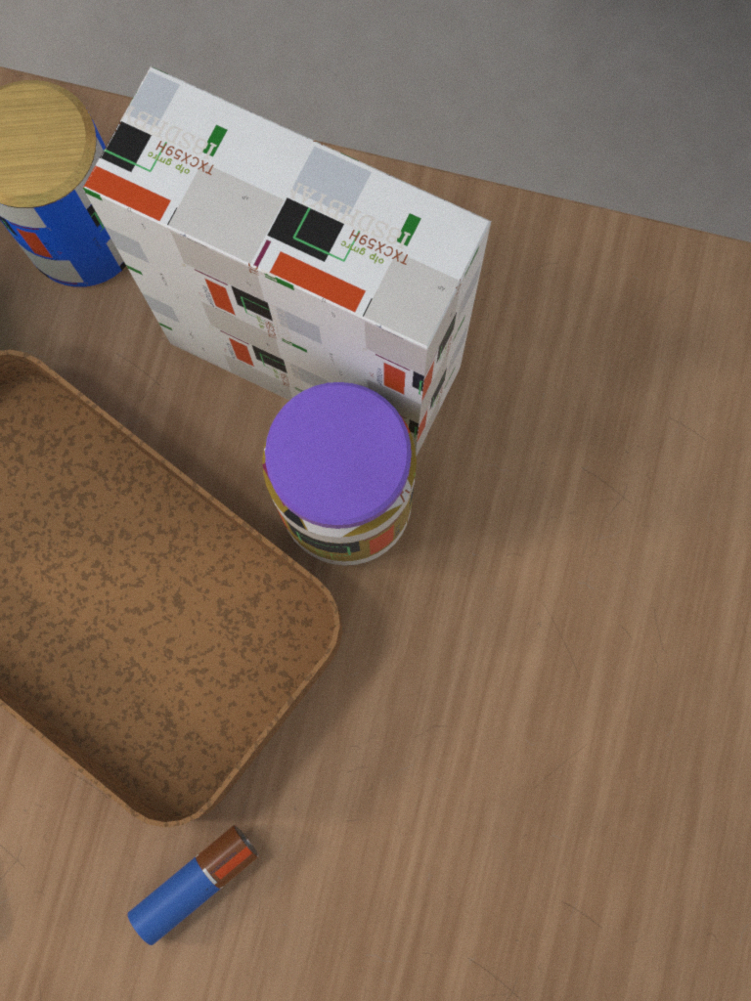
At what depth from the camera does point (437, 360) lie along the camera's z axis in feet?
1.844

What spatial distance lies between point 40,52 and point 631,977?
53.09 inches

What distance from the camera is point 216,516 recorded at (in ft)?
2.294

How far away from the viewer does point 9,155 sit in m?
0.612

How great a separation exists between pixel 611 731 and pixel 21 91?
0.444 m

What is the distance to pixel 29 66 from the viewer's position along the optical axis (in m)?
1.587

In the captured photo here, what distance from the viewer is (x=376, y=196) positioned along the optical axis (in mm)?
509

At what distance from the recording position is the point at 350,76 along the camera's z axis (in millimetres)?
1582

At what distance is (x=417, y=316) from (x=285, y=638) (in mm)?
247

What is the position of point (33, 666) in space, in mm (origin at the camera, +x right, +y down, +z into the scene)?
(-184, 89, 686)

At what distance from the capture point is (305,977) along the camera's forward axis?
2.173ft

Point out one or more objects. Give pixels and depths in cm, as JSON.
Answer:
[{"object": "battery", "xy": [192, 885], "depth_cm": 65.0}, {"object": "jar", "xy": [341, 472], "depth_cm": 57.3}]

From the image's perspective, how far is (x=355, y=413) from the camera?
57.7 cm

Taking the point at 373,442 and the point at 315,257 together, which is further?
the point at 373,442

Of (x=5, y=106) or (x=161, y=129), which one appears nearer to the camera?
(x=161, y=129)

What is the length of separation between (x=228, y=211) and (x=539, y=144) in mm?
1135

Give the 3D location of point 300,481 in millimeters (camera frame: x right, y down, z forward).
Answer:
(-34, -9, 572)

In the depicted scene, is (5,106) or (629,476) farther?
(629,476)
